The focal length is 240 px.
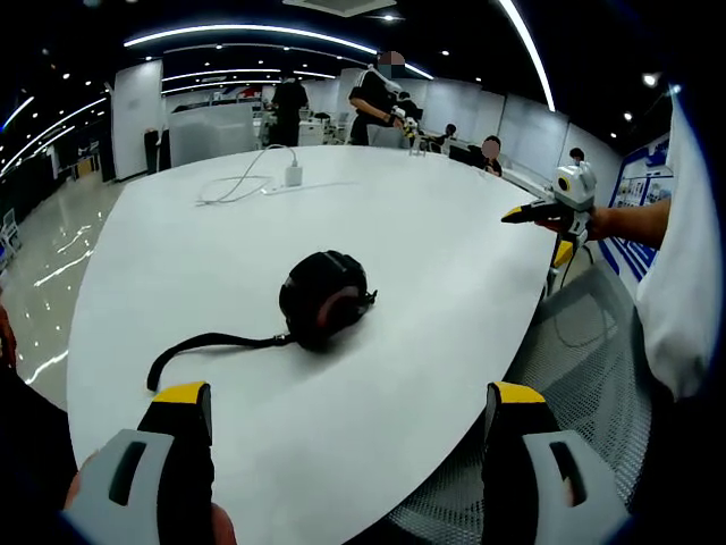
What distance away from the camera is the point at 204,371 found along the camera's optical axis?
0.188 metres

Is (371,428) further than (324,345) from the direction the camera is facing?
No

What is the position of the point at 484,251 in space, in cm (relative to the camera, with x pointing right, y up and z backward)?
(27.8, 5.3, -47.1)

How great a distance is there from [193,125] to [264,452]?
4.077ft

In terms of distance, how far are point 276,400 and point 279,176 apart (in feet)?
2.127

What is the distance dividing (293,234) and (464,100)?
21.953 feet

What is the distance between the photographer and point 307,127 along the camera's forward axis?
291.8 cm

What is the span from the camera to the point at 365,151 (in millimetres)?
1192

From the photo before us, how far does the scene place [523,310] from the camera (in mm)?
330

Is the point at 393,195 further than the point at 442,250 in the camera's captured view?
Yes

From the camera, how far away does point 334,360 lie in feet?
0.752

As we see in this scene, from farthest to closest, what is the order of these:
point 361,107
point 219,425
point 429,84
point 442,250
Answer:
1. point 429,84
2. point 361,107
3. point 442,250
4. point 219,425

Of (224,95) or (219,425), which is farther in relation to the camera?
(224,95)

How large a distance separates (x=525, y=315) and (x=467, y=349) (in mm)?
157

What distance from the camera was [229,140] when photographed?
905mm

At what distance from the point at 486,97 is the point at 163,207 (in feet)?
22.076

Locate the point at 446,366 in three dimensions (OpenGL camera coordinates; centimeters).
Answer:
(9.8, -10.0, -23.9)

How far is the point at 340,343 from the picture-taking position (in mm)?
247

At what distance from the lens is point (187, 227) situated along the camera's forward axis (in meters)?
0.381

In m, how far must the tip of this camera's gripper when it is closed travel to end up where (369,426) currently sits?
0.097

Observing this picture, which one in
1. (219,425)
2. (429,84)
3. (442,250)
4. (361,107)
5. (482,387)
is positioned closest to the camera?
(219,425)

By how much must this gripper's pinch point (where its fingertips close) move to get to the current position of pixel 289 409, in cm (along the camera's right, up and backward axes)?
(-6.3, -5.8, -6.5)

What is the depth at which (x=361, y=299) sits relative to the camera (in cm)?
23.9

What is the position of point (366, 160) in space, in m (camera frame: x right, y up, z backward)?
(0.042, 0.517, -0.993)

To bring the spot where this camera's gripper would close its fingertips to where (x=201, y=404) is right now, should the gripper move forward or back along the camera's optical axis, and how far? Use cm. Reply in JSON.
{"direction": "back", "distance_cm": 4.4}

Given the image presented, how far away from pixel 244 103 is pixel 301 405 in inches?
51.25

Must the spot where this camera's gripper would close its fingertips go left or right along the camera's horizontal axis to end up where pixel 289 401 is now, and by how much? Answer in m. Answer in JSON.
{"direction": "left", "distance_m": 0.064}
